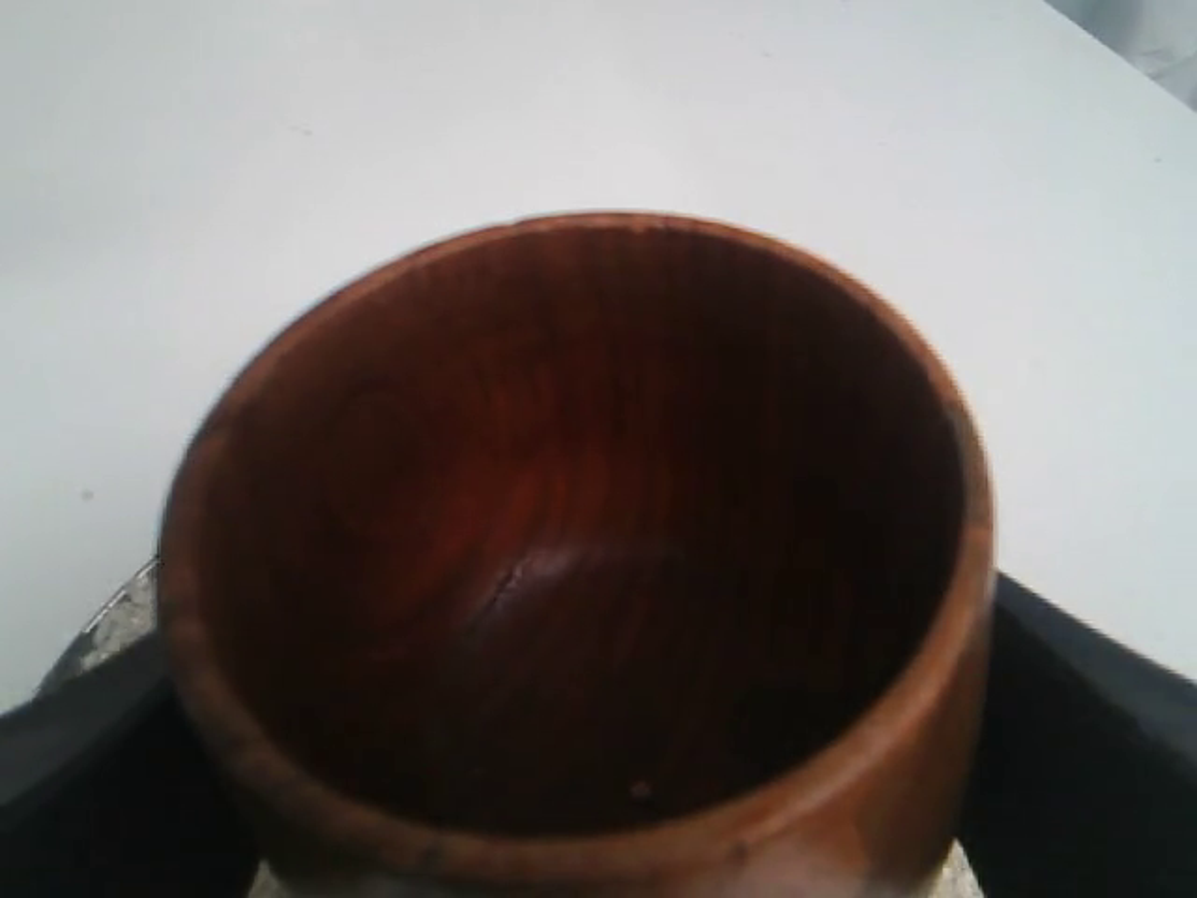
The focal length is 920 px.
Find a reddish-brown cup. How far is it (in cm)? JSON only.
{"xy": [580, 543], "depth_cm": 13.4}
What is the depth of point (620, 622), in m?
0.130
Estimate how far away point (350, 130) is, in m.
0.433
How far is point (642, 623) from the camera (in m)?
0.130
